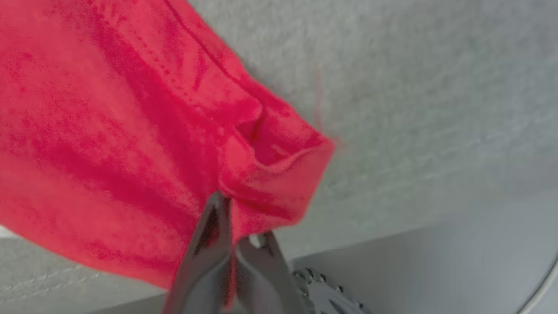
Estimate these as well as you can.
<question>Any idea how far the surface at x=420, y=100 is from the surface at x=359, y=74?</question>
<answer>About 1.8cm</answer>
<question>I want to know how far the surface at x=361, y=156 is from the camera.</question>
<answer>About 11.2cm</answer>
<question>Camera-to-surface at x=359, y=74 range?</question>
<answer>About 10.7cm</answer>
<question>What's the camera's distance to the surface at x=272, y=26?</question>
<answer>About 10.5cm</answer>
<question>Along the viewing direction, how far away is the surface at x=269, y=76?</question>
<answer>About 10.8cm</answer>
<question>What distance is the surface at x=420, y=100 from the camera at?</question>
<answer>About 10.8cm</answer>
